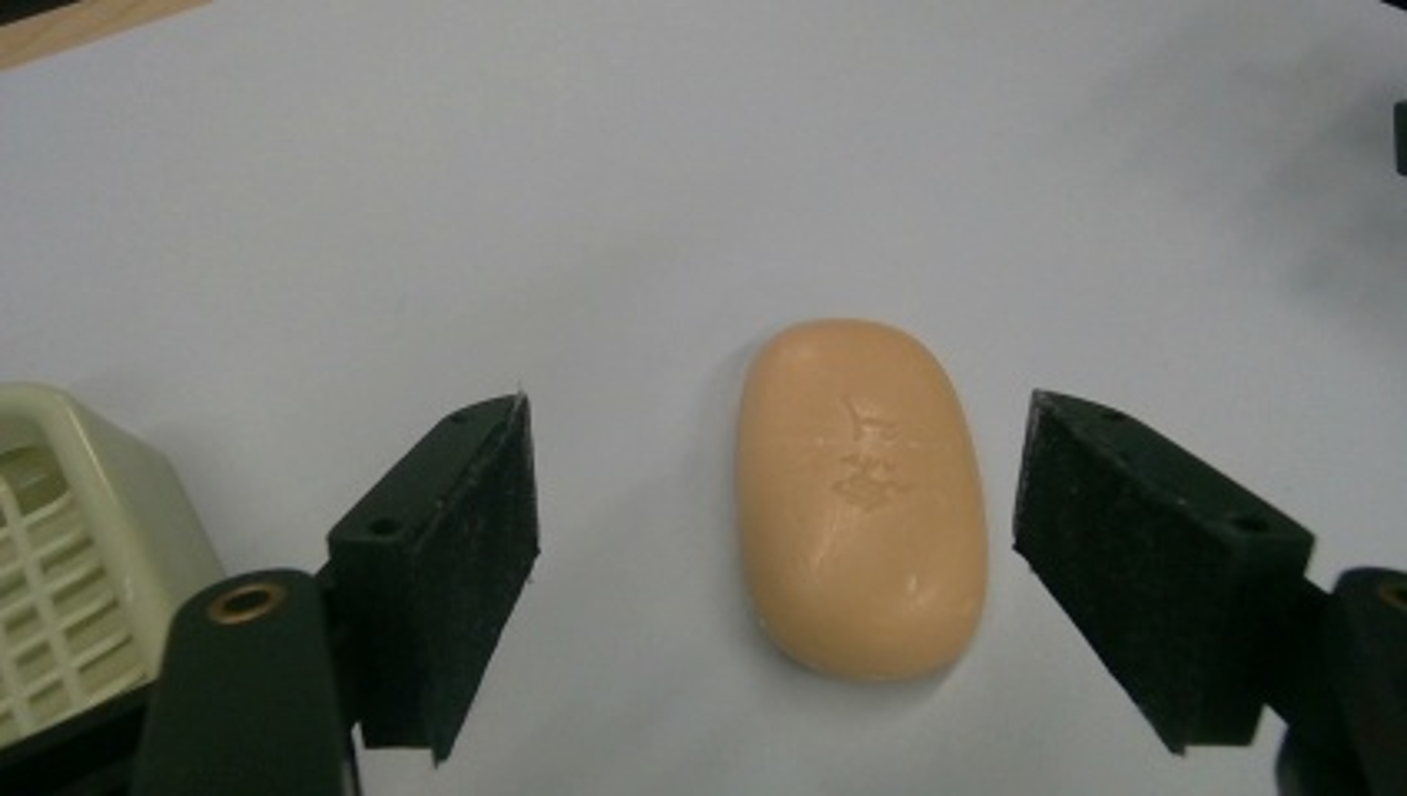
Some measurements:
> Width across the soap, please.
55 millimetres
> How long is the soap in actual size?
87 millimetres
